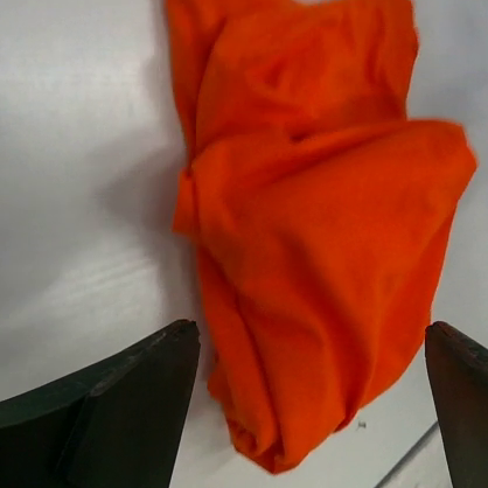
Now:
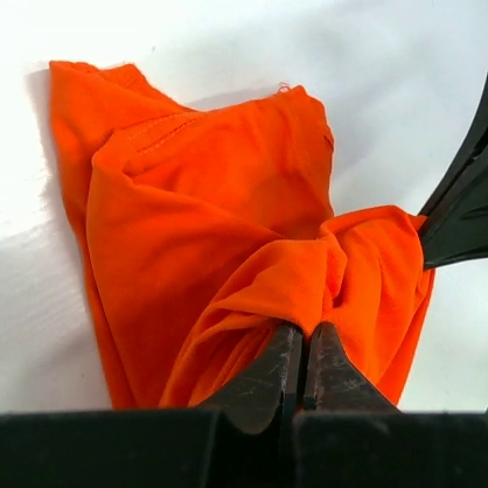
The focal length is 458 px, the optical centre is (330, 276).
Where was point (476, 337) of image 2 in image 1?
[476, 316]
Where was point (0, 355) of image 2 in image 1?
[62, 29]
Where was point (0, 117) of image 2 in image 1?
out of view
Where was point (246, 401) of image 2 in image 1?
on the gripper
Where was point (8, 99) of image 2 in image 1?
out of view
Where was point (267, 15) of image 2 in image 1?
out of view
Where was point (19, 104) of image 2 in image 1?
out of view
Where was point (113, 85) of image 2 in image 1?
out of view
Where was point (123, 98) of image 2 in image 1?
out of view
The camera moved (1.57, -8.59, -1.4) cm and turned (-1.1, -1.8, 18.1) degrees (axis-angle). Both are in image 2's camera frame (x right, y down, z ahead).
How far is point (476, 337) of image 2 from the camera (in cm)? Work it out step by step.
In image 1: (476, 316)
Lens distortion: small
Without the rotation = (476, 316) rotated by (1.1, 1.8, -18.1) degrees = (496, 258)
Parallax in y = 258 − 337 = -79 px
Pixels from centre = 258 − 276 = -18 px
Depth = (focal length × move down − pixels from centre × move ahead) ÷ parallax = (458 × (-8.59) − (-18) × (-1.4)) ÷ (-79) = (-3934.22 − 25.2) ÷ (-79) = -3959.42 ÷ (-79) = 50.1 cm
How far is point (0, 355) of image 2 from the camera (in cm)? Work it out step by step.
In image 1: (62, 29)
Lens distortion: small
Without the rotation = (62, 29) rotated by (1.1, 1.8, -18.1) degrees = (15, 115)
Parallax in y = 115 − 355 = -240 px
Pixels from centre = 115 − 276 = -161 px
Depth = (focal length × move down − pixels from centre × move ahead) ÷ parallax = (458 × (-8.59) − (-161) × (-1.4)) ÷ (-240) = (-3934.22 − 225.4) ÷ (-240) = -4159.62 ÷ (-240) = 17.3 cm
